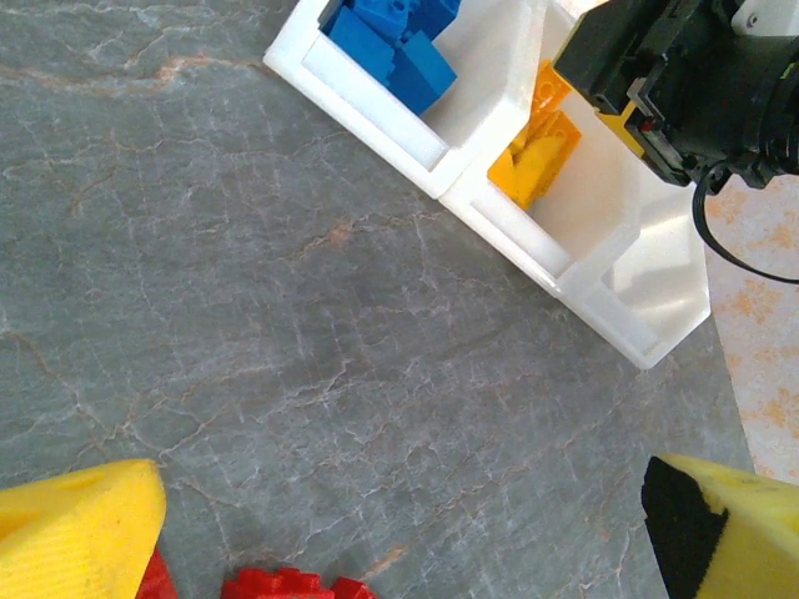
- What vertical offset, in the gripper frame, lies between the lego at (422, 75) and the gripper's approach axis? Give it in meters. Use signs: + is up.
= 0.066
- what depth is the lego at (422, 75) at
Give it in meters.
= 0.304
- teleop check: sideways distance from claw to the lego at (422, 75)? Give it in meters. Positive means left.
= -0.013
